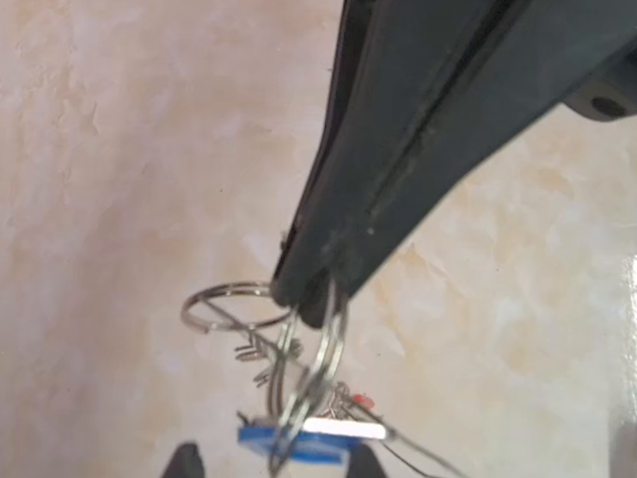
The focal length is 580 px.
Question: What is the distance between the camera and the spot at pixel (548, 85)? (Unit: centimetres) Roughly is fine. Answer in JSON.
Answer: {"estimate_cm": 9}

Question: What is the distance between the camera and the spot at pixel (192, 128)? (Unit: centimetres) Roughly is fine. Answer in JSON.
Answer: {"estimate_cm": 40}

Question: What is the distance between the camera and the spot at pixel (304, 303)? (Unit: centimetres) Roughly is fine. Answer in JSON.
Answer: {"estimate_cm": 10}

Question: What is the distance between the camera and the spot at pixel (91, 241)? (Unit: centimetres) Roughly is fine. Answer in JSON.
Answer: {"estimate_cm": 38}

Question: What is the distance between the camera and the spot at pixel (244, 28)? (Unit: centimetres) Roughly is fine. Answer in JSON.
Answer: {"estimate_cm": 42}

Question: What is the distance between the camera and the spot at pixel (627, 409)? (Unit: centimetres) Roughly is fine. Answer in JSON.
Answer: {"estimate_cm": 32}

